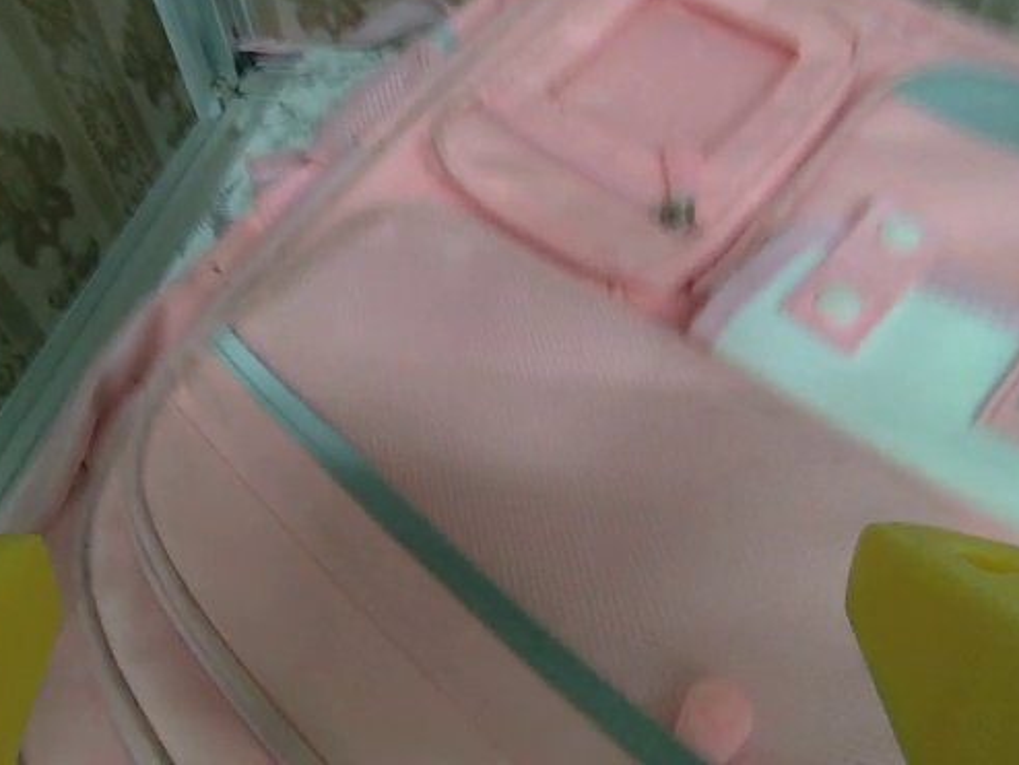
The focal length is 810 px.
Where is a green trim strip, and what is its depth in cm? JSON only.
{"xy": [626, 724], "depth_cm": 17.6}
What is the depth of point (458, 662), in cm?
18.7
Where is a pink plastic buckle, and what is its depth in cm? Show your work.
Location: (881, 258)
Edges: (833, 250), (895, 304)
Span in pixels = √((895 − 833)² + (304 − 250)²) = 82 px
Real span ≈ 2.4 cm
Depth = focal length × real span ÷ span in pixels = 810 × 2.4 ÷ 82 = 23.7 cm
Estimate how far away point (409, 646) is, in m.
0.192
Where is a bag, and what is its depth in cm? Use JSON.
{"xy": [689, 281], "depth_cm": 26.3}
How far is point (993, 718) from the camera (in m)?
0.072
